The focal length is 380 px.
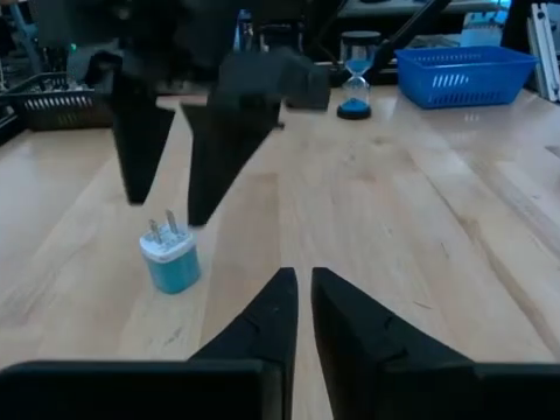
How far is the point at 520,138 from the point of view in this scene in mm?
425

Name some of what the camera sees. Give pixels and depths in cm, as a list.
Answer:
- small blue-and-white plug adapter (172, 258): 22.8 cm

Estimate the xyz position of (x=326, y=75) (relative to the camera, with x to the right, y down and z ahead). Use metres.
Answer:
(0.023, -0.067, 0.190)

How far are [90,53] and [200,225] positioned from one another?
129mm

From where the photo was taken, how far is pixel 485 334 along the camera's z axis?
0.210m

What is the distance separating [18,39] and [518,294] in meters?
4.932

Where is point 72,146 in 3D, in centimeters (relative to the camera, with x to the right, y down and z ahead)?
(-25.3, -7.8, 45.0)

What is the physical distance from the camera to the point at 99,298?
23.9 cm

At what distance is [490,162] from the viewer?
0.380 m

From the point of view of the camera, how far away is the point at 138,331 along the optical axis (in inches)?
8.49

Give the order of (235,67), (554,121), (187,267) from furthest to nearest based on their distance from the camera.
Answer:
1. (554,121)
2. (187,267)
3. (235,67)

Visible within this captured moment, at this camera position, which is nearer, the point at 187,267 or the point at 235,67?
the point at 235,67

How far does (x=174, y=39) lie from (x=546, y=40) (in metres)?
0.571

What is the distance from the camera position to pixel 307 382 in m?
0.188

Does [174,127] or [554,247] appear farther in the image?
[174,127]

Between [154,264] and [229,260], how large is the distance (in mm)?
57

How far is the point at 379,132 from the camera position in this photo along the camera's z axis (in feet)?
1.484

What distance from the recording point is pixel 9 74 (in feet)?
12.182
